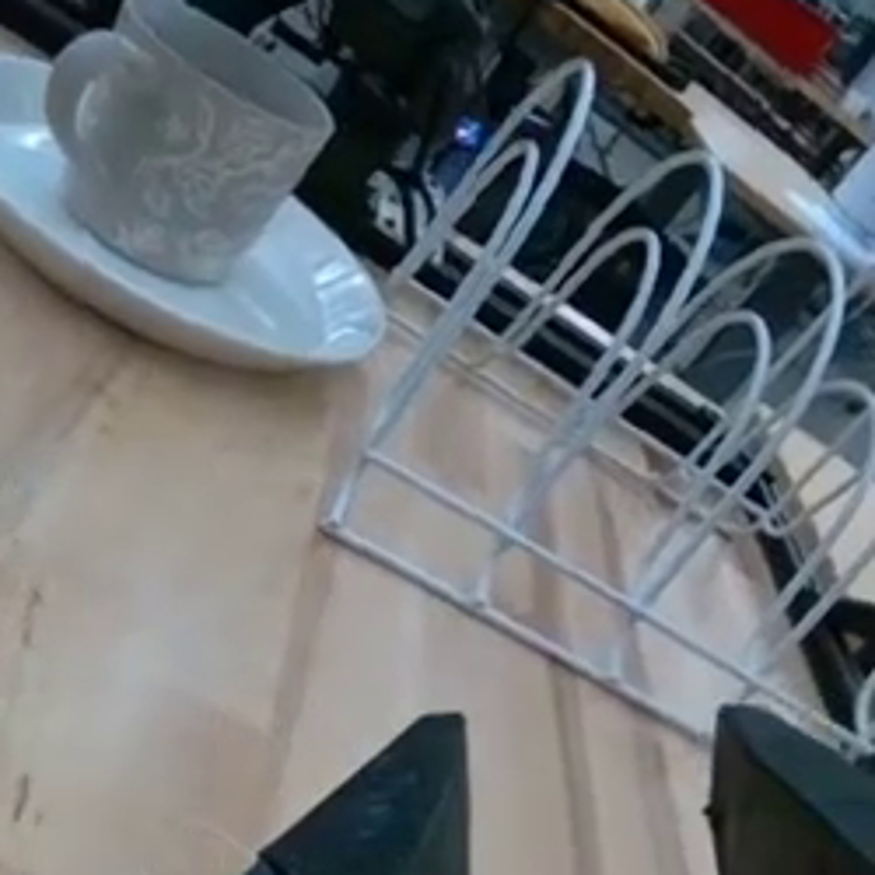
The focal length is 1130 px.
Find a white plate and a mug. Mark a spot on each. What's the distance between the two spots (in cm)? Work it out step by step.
White plate: at (292, 309), depth ~ 59.5 cm
Mug: at (190, 127), depth ~ 47.5 cm
Offset in the image plane ~ 5.5 cm
Depth offset = 59.5 - 47.5 = 12.0 cm
Straight-line distance = sqrt(offset in the image plane**2 + depth offset**2) = sqrt(5.5**2 + 12.0**2) = 13.2 cm
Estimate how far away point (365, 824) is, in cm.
7.8
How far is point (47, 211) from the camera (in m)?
0.512
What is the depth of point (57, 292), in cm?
47.5
